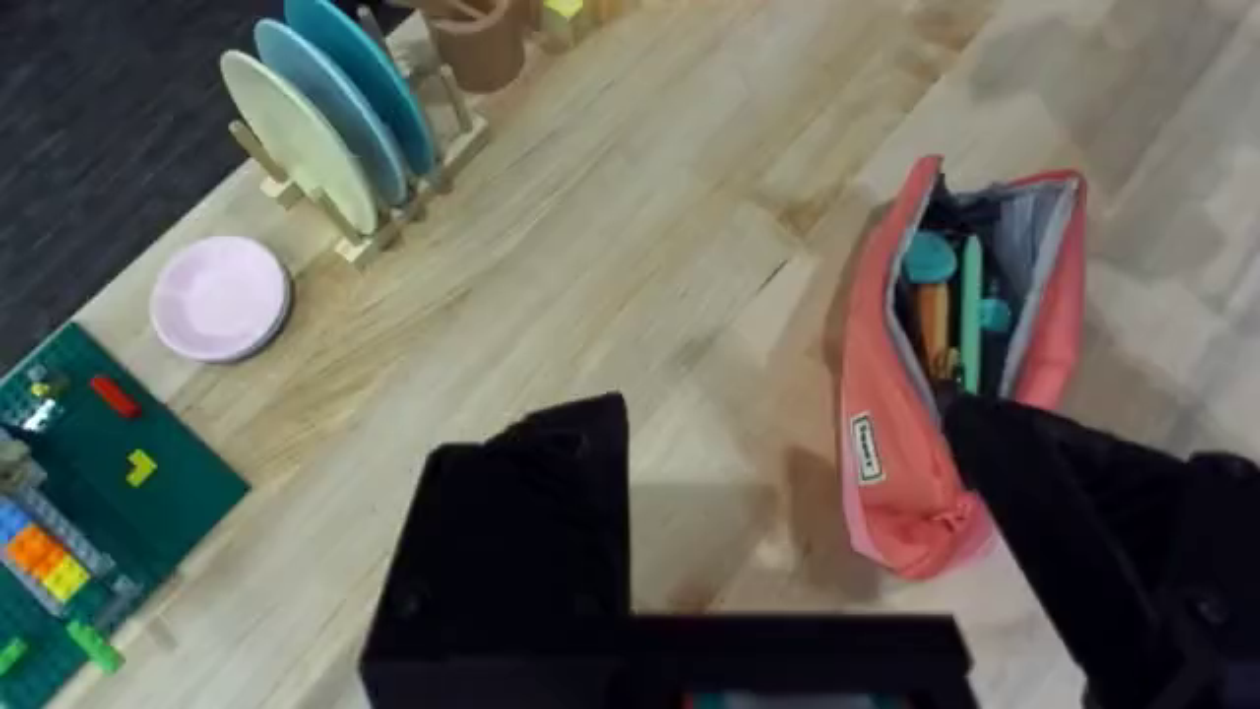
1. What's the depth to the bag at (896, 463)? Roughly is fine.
35 cm
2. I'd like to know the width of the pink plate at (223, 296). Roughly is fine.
8 cm
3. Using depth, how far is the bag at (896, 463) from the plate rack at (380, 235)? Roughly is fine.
33 cm
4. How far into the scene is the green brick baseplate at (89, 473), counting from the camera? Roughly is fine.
41 cm
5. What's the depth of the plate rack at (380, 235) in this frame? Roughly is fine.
44 cm
